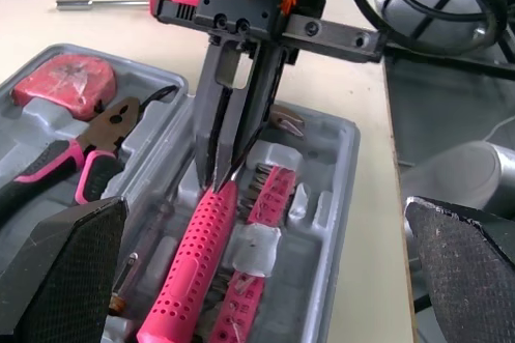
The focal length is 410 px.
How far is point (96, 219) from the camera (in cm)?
8.2
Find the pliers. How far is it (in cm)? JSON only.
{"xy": [89, 152], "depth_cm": 24.7}
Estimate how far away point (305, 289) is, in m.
0.207
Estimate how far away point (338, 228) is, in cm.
21.4
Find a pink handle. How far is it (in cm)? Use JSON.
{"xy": [165, 334], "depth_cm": 17.2}
